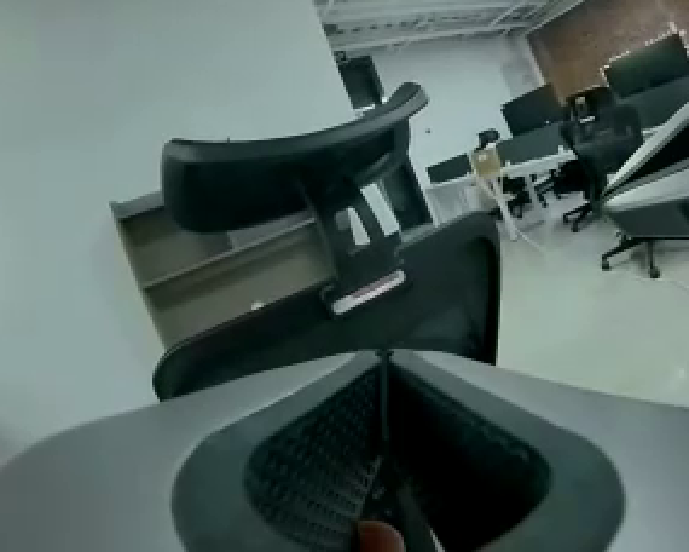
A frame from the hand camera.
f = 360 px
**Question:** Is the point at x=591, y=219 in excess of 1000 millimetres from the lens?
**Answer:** Yes.

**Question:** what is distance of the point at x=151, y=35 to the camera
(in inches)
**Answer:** 41.3

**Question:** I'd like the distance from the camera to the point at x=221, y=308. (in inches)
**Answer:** 48.2

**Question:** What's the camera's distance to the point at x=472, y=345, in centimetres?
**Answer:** 59.3

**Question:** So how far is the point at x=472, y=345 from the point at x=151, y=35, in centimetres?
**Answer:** 139.4

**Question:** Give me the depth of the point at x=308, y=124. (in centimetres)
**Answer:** 128.3

